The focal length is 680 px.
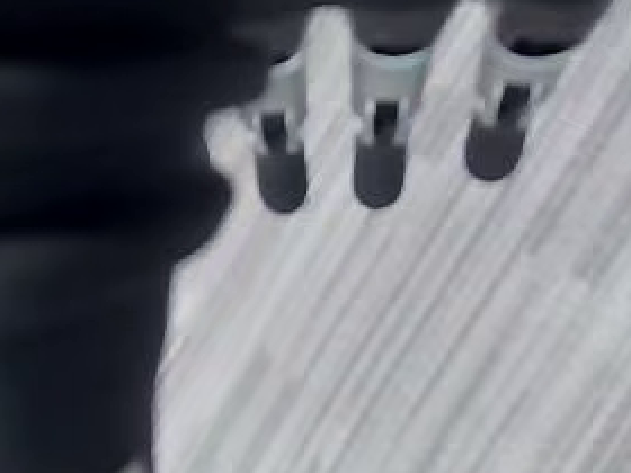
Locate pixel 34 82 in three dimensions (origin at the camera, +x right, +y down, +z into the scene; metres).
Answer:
(-0.022, -0.012, 0.053)

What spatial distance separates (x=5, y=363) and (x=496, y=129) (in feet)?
0.41

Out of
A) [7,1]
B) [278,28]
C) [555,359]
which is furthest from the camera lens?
[555,359]

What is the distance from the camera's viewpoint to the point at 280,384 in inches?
29.02

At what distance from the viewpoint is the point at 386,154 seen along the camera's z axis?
177 millimetres

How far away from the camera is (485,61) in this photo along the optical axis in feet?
0.45

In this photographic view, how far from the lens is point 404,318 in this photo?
2.225 ft

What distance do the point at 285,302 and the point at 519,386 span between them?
289mm

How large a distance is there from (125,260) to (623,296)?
22.68 inches

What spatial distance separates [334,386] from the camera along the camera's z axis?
2.282 feet

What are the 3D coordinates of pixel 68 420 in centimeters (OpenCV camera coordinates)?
(-2.3, 1.7, 6.2)

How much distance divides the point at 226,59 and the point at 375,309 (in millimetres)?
648

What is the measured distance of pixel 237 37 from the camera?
0.219 ft

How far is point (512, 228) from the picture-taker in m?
0.65

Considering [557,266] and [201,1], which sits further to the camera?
[557,266]

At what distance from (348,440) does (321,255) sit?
0.21 meters

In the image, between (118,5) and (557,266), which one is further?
(557,266)

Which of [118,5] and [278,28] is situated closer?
[118,5]

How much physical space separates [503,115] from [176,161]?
10.3 cm

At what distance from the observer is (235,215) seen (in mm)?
883

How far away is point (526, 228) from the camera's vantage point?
64.0 cm

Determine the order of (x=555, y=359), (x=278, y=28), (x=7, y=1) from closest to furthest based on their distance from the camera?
(x=7, y=1) < (x=278, y=28) < (x=555, y=359)

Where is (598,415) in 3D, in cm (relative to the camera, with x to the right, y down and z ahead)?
(22.5, 14.4, 54.5)
